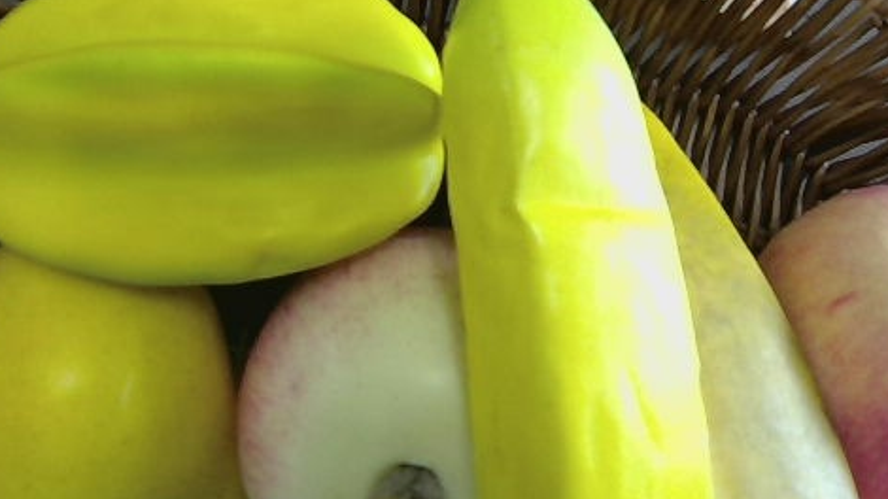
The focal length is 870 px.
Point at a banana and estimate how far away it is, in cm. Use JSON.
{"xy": [592, 465], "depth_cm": 13.1}
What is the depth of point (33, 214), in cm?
17.0
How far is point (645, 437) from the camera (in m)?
0.135
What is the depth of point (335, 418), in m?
0.164
